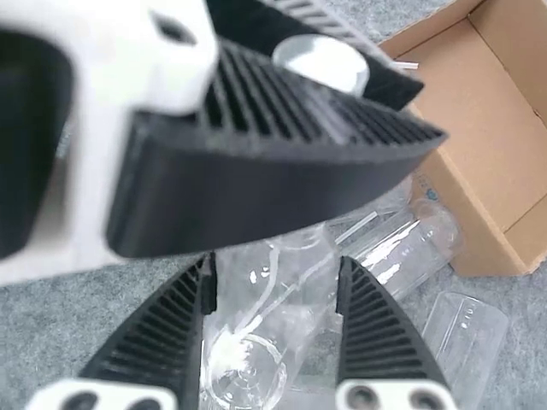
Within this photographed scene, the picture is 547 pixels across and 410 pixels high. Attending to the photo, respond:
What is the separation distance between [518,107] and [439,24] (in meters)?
0.10

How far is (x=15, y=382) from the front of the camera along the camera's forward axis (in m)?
0.19

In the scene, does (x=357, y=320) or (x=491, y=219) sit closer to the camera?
(x=357, y=320)

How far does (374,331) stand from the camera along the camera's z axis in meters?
0.10

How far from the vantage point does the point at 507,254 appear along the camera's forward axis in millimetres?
211

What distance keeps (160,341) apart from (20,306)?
15.3 cm

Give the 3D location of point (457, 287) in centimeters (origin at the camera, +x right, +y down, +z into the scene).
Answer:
(12.8, 5.7, 26.5)

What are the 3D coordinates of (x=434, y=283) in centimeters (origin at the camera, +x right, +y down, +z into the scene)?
(11.1, 5.4, 26.2)

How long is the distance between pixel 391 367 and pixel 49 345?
0.606 feet

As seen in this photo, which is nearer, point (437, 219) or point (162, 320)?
point (162, 320)

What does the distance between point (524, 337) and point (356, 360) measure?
24.5 cm

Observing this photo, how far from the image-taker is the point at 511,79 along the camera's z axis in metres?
0.32

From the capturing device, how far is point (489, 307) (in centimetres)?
26.7

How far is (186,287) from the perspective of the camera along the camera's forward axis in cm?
11.1

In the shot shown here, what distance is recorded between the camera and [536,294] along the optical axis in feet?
0.92

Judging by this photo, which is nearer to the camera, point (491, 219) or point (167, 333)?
point (167, 333)

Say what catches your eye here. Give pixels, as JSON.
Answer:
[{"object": "clear bottle", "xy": [246, 374]}]

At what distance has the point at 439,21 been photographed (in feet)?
0.94
